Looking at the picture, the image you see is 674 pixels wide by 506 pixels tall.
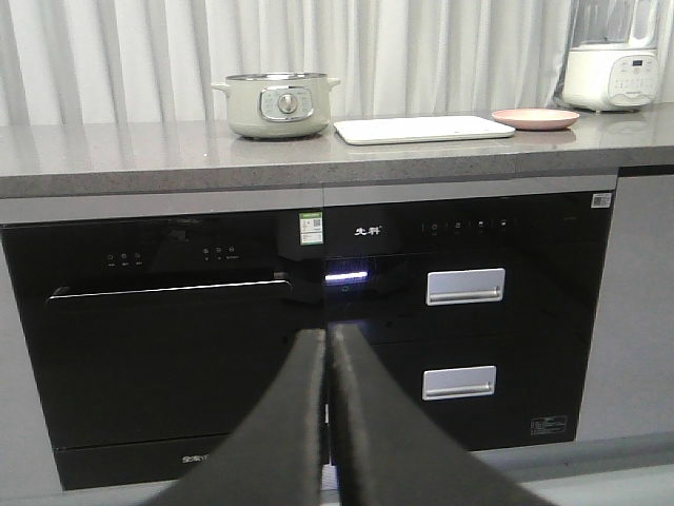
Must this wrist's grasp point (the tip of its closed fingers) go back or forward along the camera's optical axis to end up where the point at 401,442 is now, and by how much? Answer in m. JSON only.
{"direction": "back", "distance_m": 0.048}

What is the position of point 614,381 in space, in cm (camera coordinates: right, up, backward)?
(66.8, -34.8, -121.9)

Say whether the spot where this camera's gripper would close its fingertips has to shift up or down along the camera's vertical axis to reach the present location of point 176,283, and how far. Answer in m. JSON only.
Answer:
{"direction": "down", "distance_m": 0.073}

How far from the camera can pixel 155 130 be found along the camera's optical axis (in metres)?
1.374

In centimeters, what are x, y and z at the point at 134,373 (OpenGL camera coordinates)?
(-38.9, -29.2, -107.1)

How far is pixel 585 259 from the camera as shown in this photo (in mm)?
1103

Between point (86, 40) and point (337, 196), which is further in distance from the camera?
point (86, 40)

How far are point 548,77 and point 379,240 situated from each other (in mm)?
934

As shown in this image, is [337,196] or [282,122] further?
[282,122]

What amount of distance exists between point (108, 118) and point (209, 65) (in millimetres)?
331

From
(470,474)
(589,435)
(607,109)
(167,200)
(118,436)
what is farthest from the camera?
(607,109)

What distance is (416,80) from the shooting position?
61.88 inches

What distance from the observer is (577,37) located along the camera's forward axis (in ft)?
5.094

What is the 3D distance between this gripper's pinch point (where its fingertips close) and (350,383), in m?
0.030

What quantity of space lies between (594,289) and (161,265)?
2.957 feet

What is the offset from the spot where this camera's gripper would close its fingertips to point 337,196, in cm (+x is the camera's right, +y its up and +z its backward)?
(2.3, 9.5, -87.6)

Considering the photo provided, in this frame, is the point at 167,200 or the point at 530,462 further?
the point at 530,462

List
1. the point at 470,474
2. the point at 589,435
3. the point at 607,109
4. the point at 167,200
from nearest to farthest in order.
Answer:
the point at 470,474
the point at 167,200
the point at 589,435
the point at 607,109

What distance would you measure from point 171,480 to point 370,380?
1.264m

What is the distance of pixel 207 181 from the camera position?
954 millimetres

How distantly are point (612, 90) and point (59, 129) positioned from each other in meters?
1.483

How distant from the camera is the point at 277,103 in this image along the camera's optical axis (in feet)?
3.682

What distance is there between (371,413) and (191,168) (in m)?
0.917

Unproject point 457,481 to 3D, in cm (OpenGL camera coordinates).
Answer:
(1.6, -3.0, -6.2)

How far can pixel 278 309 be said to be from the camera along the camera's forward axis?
106.5cm

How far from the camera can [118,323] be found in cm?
102.9

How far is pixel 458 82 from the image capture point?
1591 millimetres
